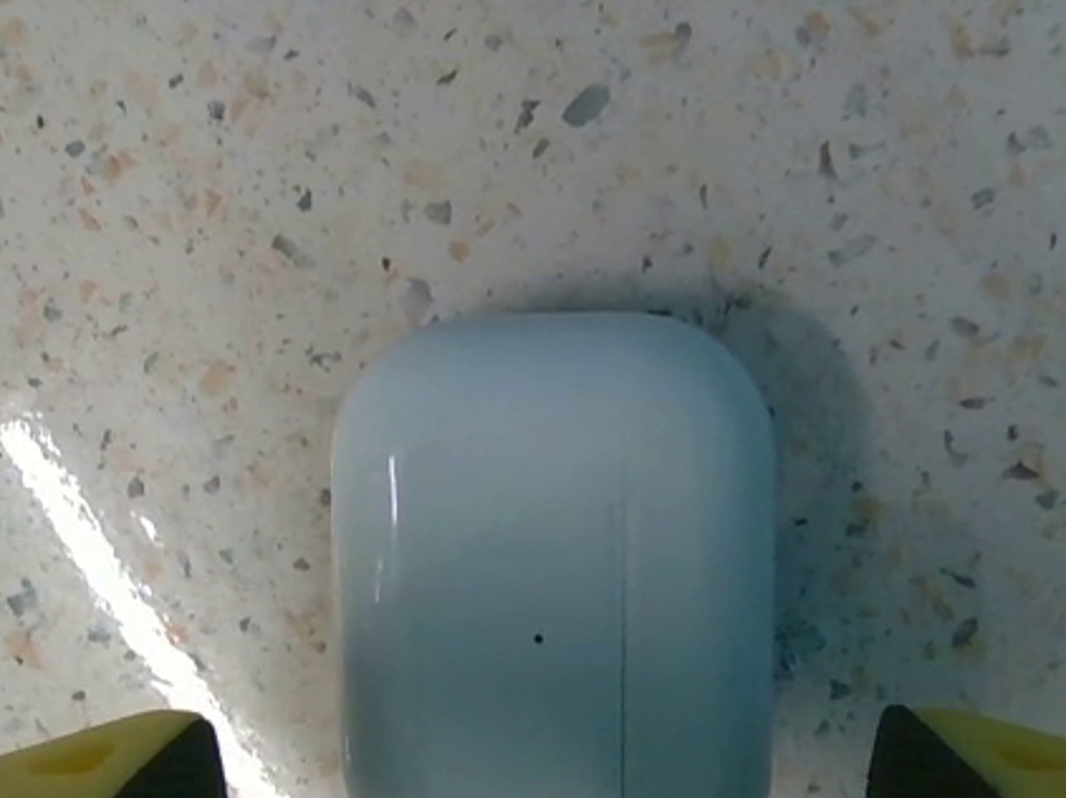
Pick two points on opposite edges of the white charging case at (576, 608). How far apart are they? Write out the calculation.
Physical size ≈ 4.2 cm
Edge pixels: (339, 608), (771, 608)
Size in pixels = 771 - 339 = 432 px
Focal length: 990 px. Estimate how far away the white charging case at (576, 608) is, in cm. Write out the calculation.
Distance from the camera = focal length × physical size / size in pixels = 990 × 4.2 / 432 = 9.6 cm
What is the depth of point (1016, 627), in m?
0.11
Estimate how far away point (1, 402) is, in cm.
11.9
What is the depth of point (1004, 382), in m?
0.11
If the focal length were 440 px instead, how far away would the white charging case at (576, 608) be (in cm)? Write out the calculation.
Distance from the camera = focal length × physical size / size in pixels = 440 × 4.2 / 432 = 4.3 cm
